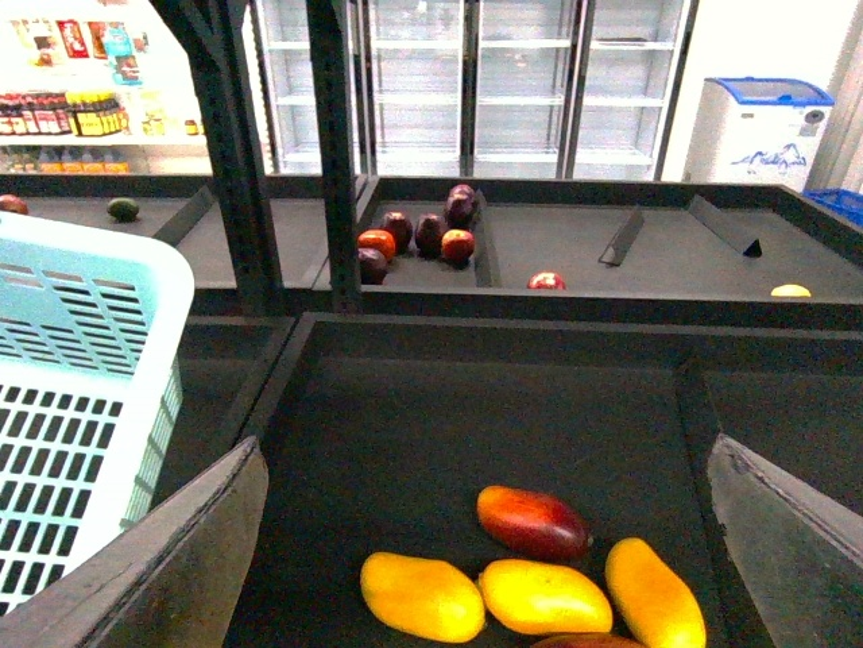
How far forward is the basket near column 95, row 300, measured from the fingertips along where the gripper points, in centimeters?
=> 24.6 cm.
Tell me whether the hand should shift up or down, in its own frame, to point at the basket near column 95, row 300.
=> Down.
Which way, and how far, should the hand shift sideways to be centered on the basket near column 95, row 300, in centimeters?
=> Left 23.7 cm.
